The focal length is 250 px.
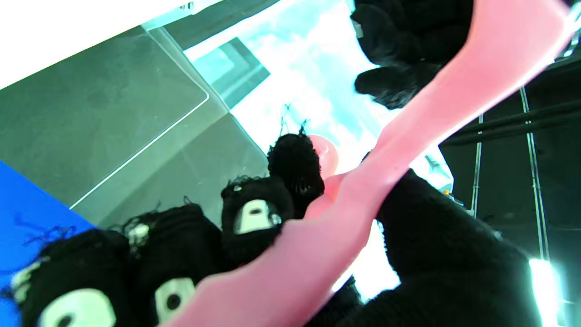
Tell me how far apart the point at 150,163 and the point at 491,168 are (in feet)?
10.803

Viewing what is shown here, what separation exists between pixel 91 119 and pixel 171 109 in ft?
0.407

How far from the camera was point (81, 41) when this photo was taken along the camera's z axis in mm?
316

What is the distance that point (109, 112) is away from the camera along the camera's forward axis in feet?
1.332

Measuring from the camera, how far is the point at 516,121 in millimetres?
2699

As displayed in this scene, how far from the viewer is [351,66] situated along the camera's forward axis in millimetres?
895

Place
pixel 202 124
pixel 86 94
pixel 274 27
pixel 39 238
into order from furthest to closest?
pixel 274 27 > pixel 202 124 > pixel 86 94 > pixel 39 238

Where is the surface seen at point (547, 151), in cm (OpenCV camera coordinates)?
(262.7, -15.6, 241.5)

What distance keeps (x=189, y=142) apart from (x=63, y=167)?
18.7 centimetres

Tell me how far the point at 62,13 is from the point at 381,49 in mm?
319

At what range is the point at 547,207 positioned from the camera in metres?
2.181

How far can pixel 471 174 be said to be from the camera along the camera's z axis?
2708mm

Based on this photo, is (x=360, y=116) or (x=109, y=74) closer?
(x=109, y=74)

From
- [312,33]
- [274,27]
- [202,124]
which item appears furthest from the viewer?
[312,33]

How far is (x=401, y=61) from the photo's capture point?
0.505 feet

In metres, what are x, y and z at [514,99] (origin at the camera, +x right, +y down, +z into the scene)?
(2.713, -0.796, 2.864)

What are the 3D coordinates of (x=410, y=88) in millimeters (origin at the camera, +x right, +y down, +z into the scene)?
(76, -47, 147)

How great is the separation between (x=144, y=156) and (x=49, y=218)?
187mm

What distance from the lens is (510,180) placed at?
2.442 m

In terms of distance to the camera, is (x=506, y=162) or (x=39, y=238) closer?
(x=39, y=238)

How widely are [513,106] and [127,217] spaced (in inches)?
152.60

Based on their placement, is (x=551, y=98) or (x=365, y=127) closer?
(x=365, y=127)

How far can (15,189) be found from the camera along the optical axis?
24.0 centimetres
